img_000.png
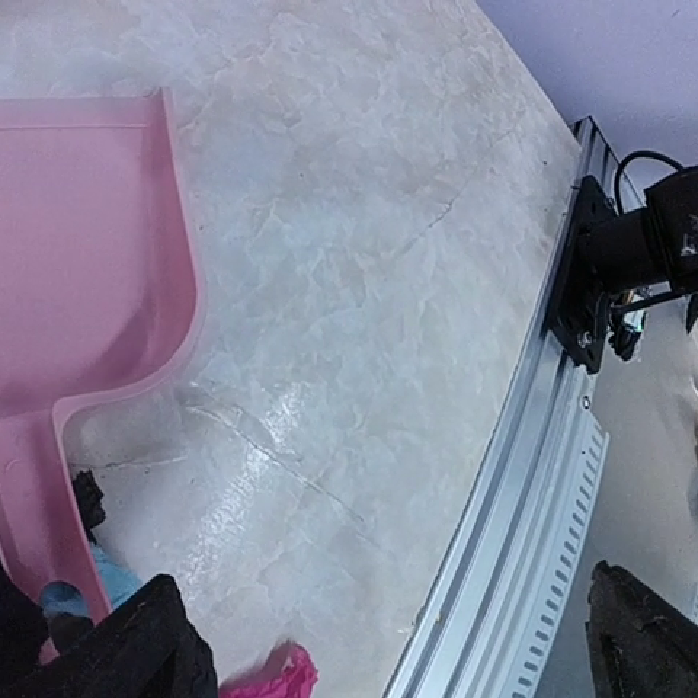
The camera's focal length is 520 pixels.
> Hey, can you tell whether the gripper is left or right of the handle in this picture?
Right
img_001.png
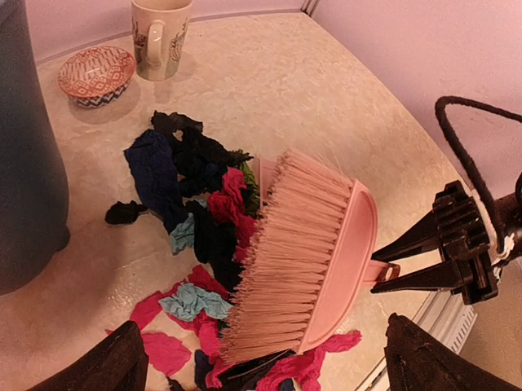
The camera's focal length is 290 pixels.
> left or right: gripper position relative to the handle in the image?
Left
